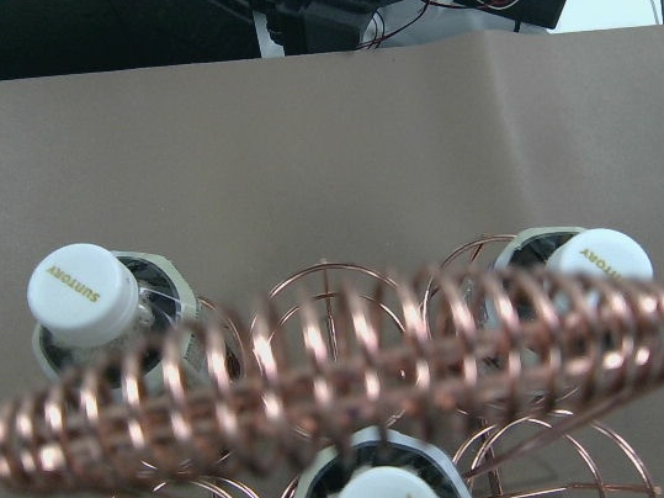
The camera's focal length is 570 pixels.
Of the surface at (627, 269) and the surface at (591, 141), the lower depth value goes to the surface at (627, 269).
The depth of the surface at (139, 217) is 0.425 m.
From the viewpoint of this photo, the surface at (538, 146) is 0.436 m away.
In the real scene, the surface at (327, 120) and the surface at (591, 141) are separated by 0.206 m, point to point.
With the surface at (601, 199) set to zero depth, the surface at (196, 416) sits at -0.269 m.
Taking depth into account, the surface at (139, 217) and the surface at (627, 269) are 0.340 m apart.
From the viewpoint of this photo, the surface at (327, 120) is 0.449 m away.
